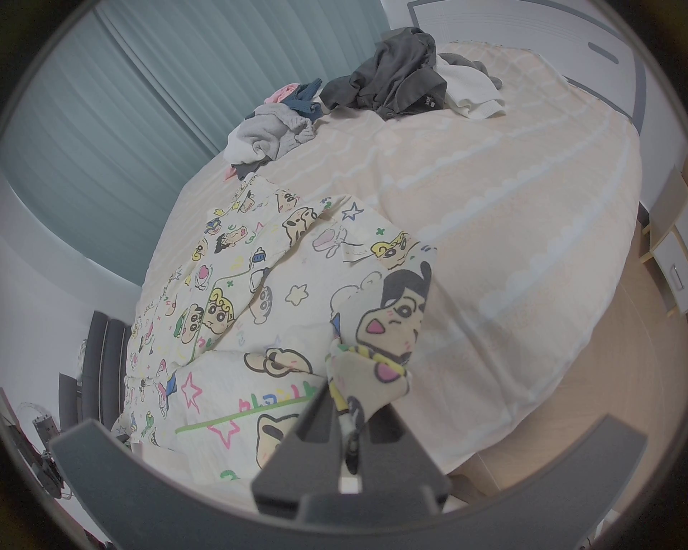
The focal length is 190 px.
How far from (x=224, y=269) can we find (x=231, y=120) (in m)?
1.351

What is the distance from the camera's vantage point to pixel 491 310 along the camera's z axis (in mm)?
104

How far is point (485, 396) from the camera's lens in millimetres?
82

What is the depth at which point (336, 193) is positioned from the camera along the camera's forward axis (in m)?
0.216

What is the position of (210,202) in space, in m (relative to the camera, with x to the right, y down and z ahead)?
(-0.360, -0.199, 0.417)

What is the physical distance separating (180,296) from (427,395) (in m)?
0.361

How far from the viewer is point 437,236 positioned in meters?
0.145

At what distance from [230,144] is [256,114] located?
3.83 inches

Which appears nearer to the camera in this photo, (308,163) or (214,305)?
(214,305)

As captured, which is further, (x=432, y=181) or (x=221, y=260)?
(x=221, y=260)

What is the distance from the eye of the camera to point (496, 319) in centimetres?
10.1

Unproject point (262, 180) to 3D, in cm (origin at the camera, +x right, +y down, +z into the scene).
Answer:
(-14.5, -16.9, 29.3)

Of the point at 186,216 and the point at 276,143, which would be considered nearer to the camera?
the point at 276,143

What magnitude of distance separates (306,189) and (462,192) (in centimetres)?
19.8

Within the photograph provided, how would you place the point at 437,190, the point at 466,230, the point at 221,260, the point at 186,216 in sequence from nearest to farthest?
the point at 466,230 → the point at 437,190 → the point at 221,260 → the point at 186,216

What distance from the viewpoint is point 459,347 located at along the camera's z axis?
10.1cm

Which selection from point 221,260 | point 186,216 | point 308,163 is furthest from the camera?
point 186,216

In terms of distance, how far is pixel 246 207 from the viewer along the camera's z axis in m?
0.271

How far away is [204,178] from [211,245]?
678 mm

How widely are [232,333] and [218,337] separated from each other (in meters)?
0.017

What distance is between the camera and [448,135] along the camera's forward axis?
0.197 meters

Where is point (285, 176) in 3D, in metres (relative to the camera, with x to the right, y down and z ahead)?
(-0.103, -0.177, 0.300)

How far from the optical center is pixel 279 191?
257 millimetres
